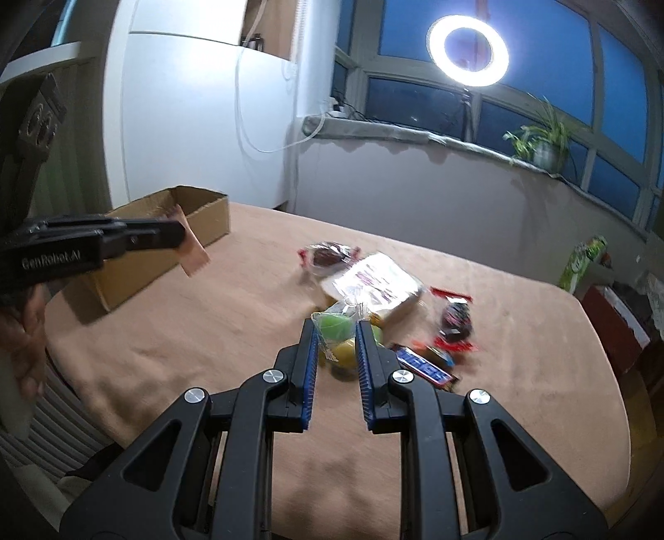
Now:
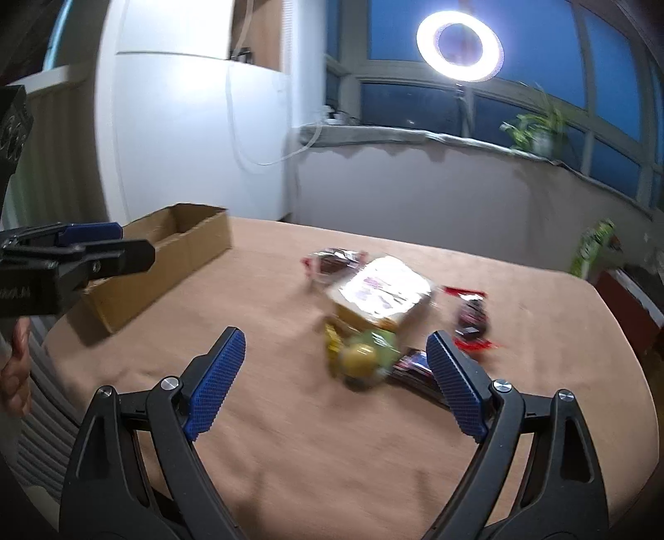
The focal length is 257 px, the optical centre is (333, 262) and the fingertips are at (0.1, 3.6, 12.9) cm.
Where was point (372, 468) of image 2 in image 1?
[351, 452]
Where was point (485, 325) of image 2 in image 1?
[468, 327]
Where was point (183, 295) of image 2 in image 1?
[180, 277]
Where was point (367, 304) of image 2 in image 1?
[357, 299]
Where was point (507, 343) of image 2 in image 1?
[487, 347]
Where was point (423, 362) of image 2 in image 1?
[405, 358]
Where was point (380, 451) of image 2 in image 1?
[360, 437]
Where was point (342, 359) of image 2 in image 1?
[330, 349]
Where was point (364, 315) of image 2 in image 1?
[354, 309]
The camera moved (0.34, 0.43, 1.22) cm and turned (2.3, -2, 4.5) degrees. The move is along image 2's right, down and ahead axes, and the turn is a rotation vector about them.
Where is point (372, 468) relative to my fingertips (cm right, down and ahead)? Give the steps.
In image 1: (351, 452)
Lens distortion: too large to triangulate
Estimated depth ≈ 12.4 cm
Right of the camera ≈ 2.5 cm
Down from the camera ≈ 13.2 cm
From the fingertips = (right, down, depth) - fingertips = (2.5, 13.2, 12.4) - (0.1, 3.6, 12.9) = (2.4, 9.6, -0.5) cm
Would the fingertips close on that exact spot? no
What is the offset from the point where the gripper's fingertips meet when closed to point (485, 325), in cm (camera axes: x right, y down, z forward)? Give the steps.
In image 1: (468, 327)
Lens distortion: too large to triangulate
Estimated depth ≈ 20.9 cm
Right of the camera ≈ 14.6 cm
Down from the camera ≈ 6.0 cm
From the fingertips = (right, down, depth) - fingertips = (14.6, 6.0, 20.9) - (0.1, 3.6, 12.9) = (14.5, 2.4, 8.0) cm
Would the fingertips close on that exact spot? no
